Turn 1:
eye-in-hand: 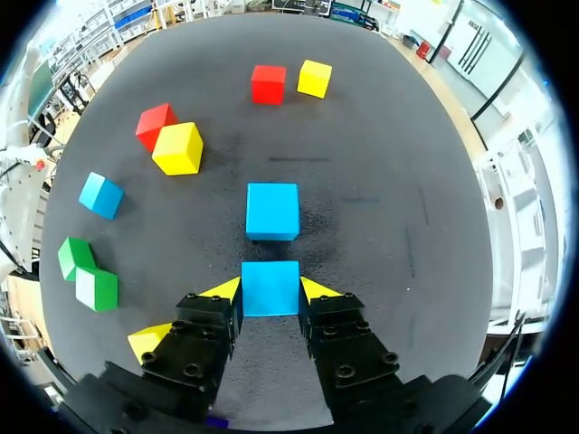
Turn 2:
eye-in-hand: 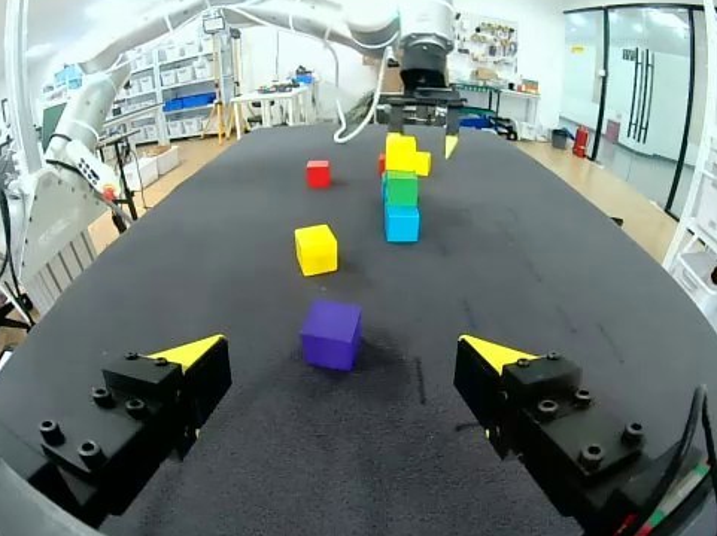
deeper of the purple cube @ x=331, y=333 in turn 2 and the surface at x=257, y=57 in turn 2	surface at x=257, y=57 in turn 2
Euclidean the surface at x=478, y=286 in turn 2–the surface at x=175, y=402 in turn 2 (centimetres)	23.9
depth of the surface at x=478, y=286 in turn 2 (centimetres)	25.3
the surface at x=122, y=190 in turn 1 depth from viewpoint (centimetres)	13.6
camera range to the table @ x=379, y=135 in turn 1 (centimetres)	16.9
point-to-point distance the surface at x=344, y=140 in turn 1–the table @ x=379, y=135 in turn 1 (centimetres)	4.8
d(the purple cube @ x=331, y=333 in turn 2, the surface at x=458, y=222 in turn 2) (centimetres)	23.0
